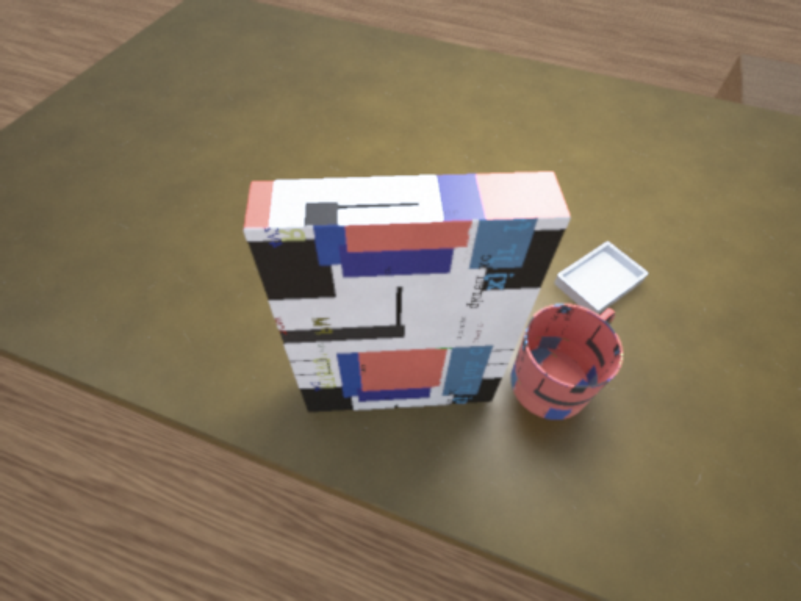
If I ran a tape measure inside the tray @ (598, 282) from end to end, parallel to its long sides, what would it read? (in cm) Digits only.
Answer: 8
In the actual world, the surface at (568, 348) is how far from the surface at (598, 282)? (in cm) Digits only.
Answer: 11
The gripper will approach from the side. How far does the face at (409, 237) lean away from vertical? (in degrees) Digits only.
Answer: 0
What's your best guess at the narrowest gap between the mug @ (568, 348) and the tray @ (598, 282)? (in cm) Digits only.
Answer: 3
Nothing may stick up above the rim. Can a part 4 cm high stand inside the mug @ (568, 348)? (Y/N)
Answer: Y
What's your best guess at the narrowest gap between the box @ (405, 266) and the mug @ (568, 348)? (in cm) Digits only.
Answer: 2
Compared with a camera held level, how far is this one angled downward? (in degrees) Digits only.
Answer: 55
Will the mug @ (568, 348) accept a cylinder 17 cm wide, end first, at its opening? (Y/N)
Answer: N
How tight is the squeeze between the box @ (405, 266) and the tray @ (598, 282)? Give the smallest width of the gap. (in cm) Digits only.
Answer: 14
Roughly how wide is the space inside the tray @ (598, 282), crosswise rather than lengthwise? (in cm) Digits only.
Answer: 5
